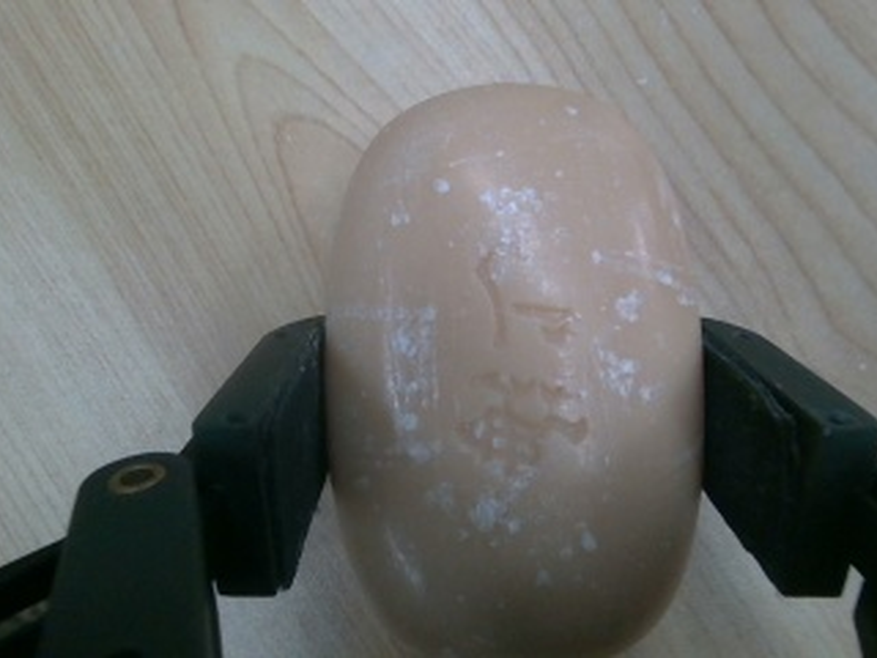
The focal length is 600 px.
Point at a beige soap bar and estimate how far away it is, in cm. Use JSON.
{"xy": [513, 352], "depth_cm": 7.0}
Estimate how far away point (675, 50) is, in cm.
11.8
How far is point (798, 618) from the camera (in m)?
0.107
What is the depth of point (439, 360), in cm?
7.1
